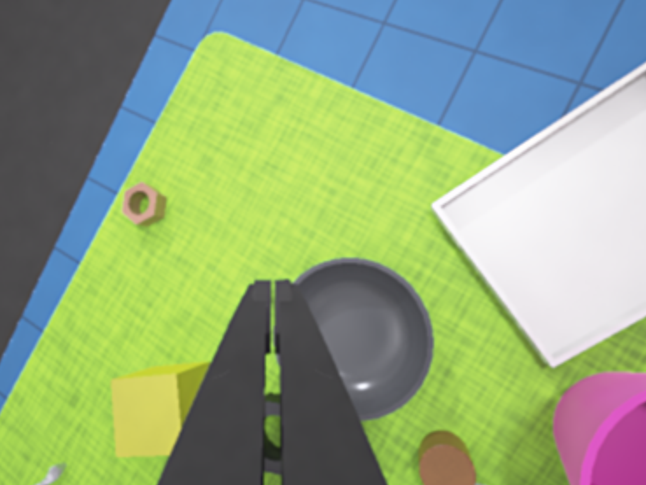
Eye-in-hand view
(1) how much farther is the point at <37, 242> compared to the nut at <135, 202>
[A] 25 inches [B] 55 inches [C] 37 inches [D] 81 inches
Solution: [C]
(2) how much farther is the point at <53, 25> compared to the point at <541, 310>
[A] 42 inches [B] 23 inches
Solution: [A]
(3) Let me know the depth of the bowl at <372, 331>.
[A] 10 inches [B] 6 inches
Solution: [A]
